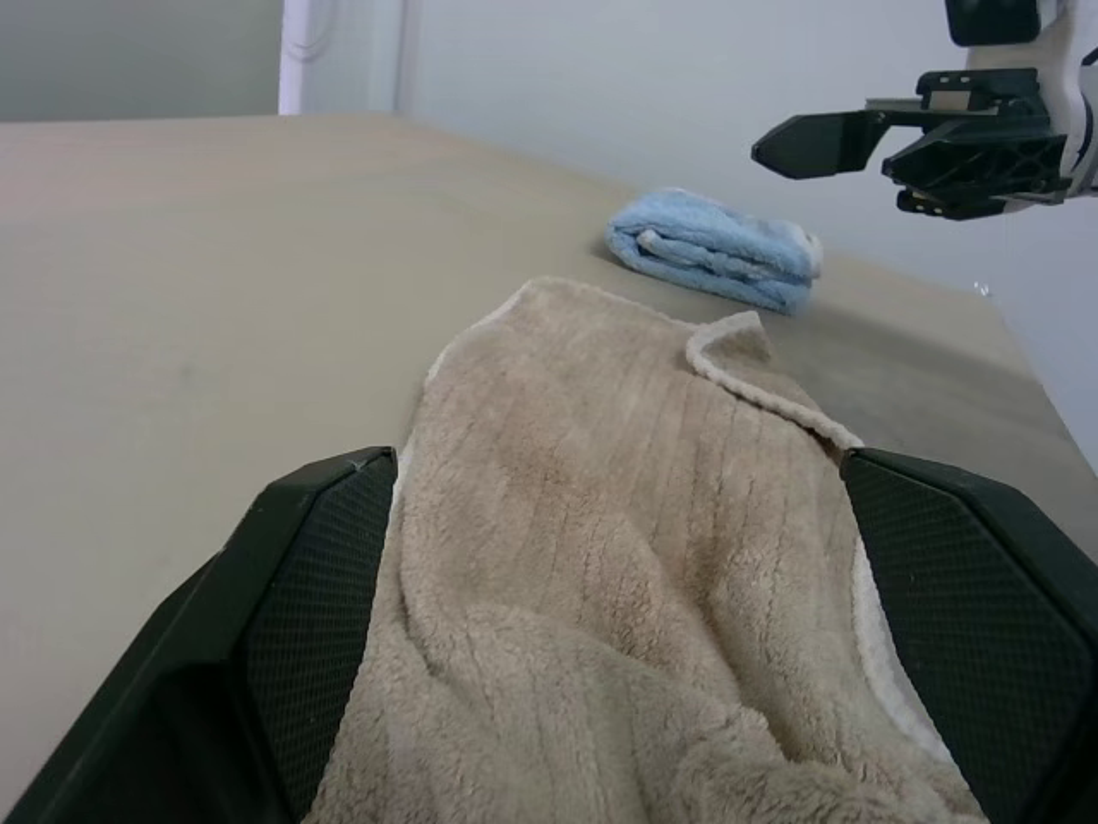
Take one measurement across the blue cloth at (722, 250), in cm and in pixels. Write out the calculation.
Physical size ≈ 14.3 cm
Edges: (615, 218), (813, 278)
Size in the image = sqrt((813 - 615)^2 + (278 - 218)^2) = 207 px
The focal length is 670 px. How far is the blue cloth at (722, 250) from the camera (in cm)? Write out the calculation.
Depth = focal length * physical size / size in the image = 670 * 14.3 / 207 = 46.3 cm
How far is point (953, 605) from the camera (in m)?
0.075
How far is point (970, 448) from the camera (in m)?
0.345
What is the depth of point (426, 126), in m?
0.836
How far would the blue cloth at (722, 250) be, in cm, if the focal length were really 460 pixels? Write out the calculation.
Depth = focal length * physical size / size in the image = 460 * 14.3 / 207 = 31.8 cm
